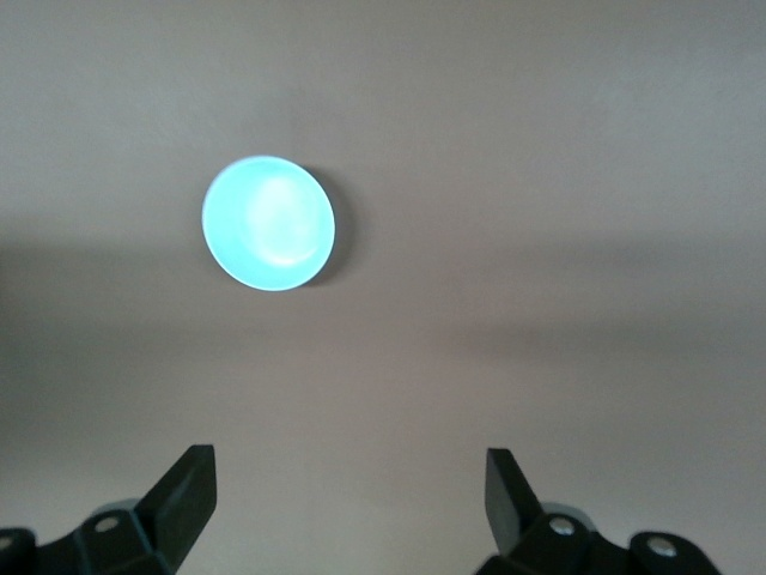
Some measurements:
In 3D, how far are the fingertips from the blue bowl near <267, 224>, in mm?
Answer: 325
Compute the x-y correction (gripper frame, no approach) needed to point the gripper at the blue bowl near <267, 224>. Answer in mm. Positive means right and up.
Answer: (-101, 89)
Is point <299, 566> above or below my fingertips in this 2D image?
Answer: below
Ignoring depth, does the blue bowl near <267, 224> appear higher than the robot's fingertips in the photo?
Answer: yes
